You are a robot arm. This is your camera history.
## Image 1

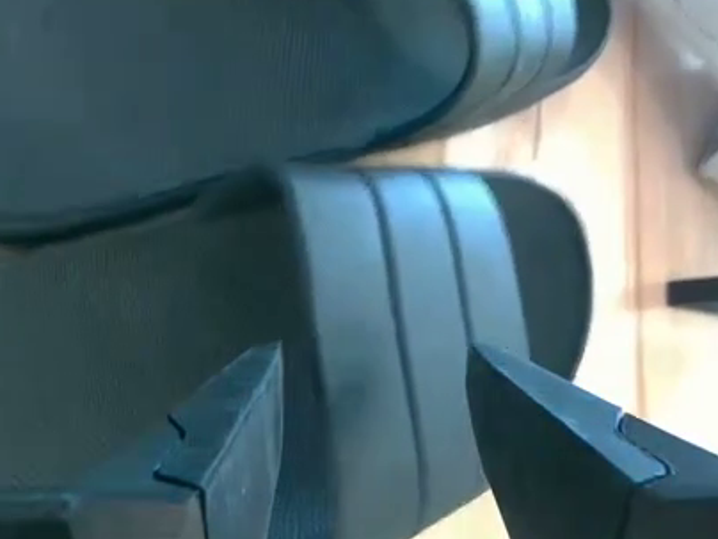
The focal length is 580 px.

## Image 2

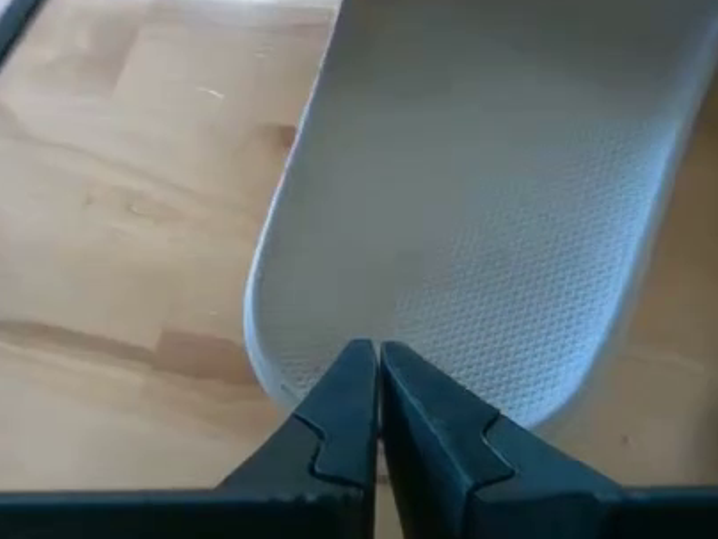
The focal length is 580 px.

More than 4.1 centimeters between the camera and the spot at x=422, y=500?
Yes
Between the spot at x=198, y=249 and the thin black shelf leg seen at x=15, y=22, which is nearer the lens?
The spot at x=198, y=249, by the look of it.
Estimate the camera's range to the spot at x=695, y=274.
The depth is 13.8 centimeters.
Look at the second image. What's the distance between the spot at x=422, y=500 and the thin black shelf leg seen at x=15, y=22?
21.2 centimeters or so.
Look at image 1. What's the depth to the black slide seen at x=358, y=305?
I'd estimate 11.7 centimeters.
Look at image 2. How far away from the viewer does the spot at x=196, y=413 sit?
14.1 centimeters or so.
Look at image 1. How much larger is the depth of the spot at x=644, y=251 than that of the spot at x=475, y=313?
Approximately 11.2 centimeters.
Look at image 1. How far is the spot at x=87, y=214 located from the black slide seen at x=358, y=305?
It's about 6.5 centimeters.
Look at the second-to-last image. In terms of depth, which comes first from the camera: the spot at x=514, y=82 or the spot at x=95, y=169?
That's the spot at x=95, y=169.
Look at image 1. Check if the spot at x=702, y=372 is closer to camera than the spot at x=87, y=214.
No
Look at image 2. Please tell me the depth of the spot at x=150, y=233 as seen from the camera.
I'd estimate 16.0 centimeters.
